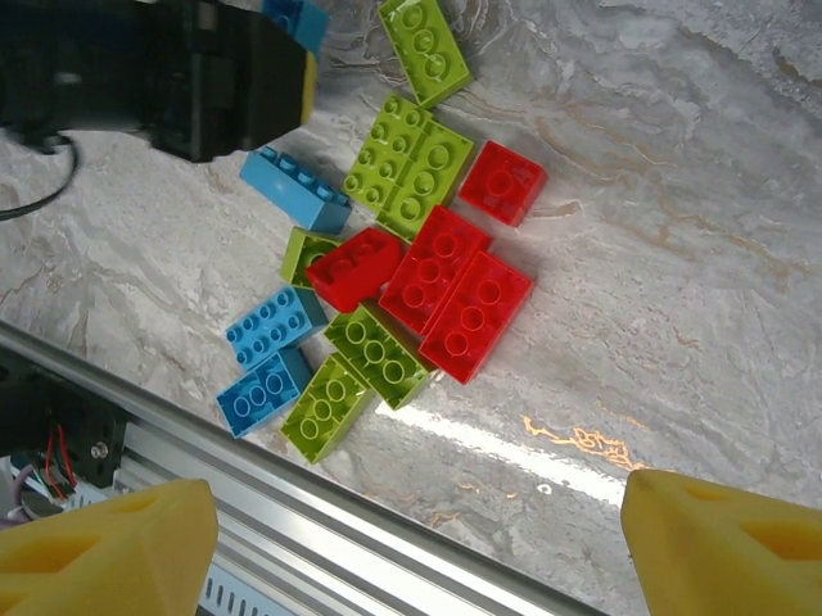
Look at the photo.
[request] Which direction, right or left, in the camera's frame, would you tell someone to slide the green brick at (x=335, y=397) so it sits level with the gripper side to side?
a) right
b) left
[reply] a
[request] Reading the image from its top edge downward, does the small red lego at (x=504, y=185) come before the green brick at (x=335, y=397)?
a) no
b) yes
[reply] b
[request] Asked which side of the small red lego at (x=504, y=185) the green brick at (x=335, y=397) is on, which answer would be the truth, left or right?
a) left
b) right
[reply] a
